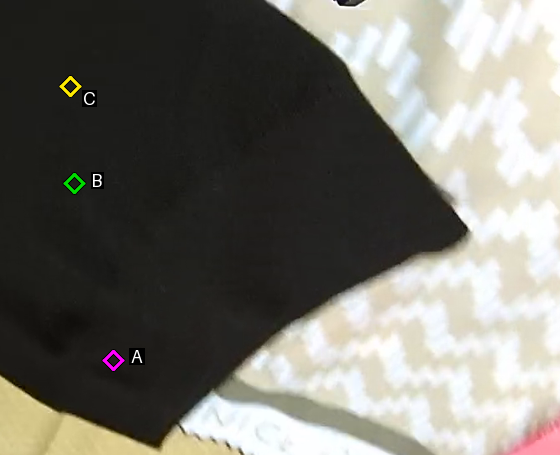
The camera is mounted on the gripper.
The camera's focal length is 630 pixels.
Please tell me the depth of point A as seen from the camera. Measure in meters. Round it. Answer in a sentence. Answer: The camera sees point A at a depth of 0.31m.
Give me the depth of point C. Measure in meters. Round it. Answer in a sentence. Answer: The camera is separated from point C by 0.21m.
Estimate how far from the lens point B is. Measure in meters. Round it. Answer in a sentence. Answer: Point B sits 0.24m from the camera.
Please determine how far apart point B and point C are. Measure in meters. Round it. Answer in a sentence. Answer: The distance separating point B and point C is roughly 0.04m.
